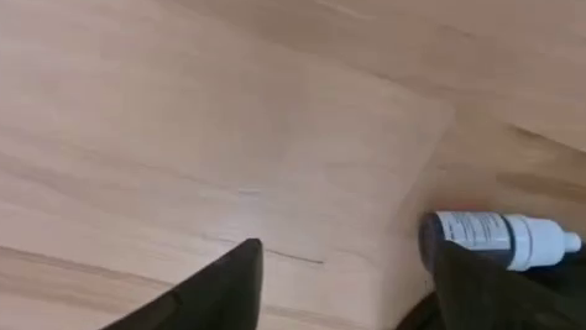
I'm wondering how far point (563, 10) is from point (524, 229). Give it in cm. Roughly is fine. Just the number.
6
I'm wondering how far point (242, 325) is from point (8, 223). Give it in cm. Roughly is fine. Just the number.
9
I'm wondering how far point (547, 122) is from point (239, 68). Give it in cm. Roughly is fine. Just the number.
8
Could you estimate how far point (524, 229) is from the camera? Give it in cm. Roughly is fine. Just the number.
11
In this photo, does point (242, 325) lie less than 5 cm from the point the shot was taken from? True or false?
false
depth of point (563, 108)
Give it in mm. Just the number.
103
